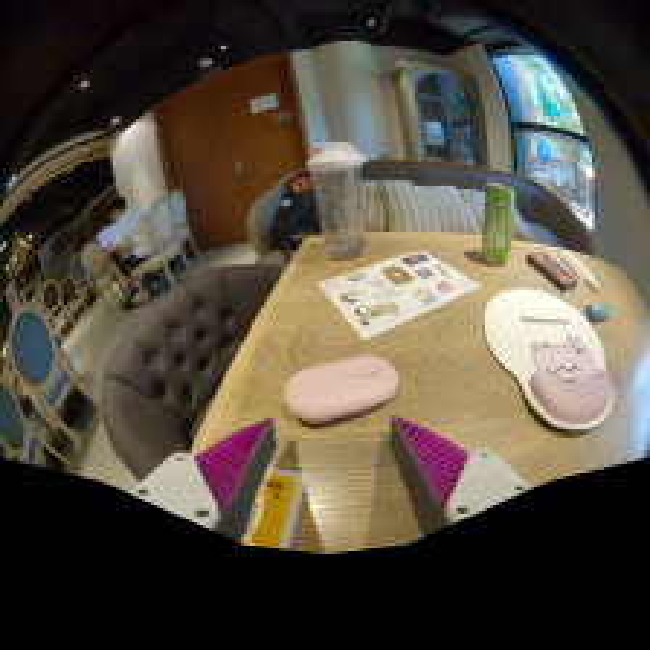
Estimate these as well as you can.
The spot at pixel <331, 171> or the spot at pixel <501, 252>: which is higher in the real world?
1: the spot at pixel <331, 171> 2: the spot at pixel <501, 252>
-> 1: the spot at pixel <331, 171>
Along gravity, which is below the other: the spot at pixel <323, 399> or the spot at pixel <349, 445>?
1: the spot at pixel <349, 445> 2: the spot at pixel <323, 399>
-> 1: the spot at pixel <349, 445>
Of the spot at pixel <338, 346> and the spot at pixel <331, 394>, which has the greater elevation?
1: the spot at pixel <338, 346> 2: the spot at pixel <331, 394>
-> 2: the spot at pixel <331, 394>
